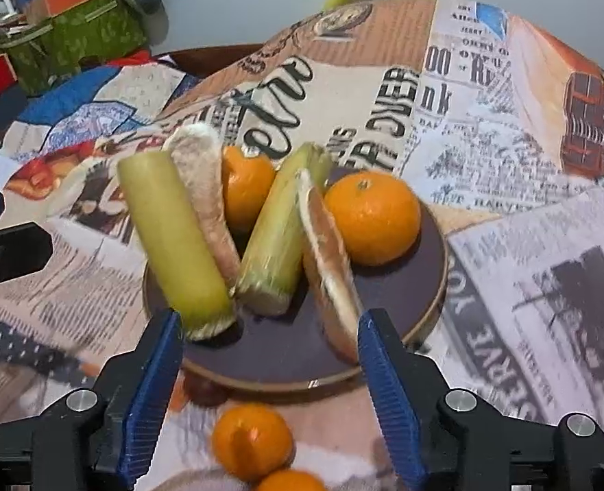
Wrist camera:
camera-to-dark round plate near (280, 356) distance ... 227 mm.
